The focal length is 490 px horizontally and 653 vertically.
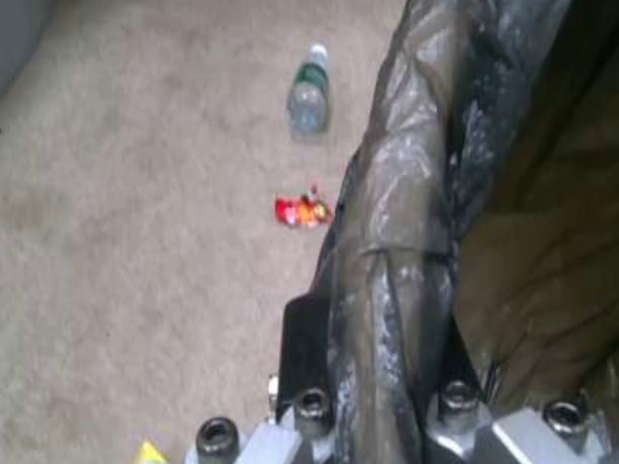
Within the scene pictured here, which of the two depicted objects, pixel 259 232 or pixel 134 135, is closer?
pixel 259 232

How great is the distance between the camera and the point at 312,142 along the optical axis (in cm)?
84.2

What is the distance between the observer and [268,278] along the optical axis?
0.655 m

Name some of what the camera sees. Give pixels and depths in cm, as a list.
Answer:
- tiny red wrapper (303, 207): 73.0 cm

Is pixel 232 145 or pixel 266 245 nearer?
pixel 266 245

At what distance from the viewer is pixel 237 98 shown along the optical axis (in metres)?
0.908

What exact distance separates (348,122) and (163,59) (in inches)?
14.77

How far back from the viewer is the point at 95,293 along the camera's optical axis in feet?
2.062

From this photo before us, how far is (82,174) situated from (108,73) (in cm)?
22.7

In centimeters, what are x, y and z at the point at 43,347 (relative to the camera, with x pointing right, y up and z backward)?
(-30.7, -10.1, -57.5)

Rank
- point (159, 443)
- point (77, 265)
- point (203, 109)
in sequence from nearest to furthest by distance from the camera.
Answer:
1. point (159, 443)
2. point (77, 265)
3. point (203, 109)

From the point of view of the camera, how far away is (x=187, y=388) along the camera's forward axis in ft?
1.821

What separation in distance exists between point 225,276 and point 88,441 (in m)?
0.222

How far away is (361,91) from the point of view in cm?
93.5

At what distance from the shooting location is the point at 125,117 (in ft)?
2.791

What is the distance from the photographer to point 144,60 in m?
0.959

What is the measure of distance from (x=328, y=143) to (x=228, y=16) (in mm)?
391

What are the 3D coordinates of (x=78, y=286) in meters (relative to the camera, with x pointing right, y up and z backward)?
(-0.292, -0.053, -0.632)
